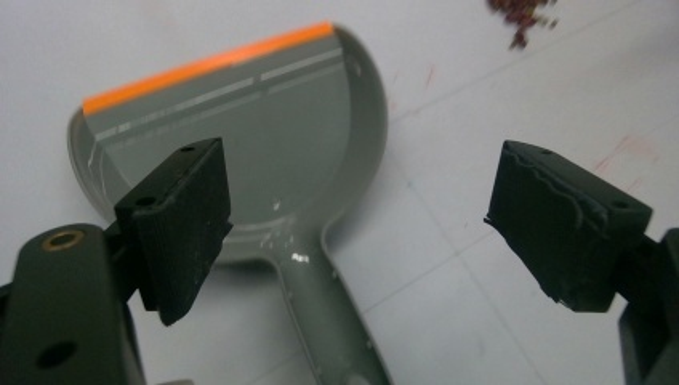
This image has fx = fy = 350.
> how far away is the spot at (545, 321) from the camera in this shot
approx. 190 millimeters
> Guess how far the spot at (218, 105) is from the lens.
approx. 224 millimeters
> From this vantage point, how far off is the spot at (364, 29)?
approx. 253 millimeters
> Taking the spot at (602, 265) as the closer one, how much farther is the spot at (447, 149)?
approx. 151 millimeters
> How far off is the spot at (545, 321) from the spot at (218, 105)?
approx. 232 millimeters
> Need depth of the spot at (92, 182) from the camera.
approx. 200 millimeters
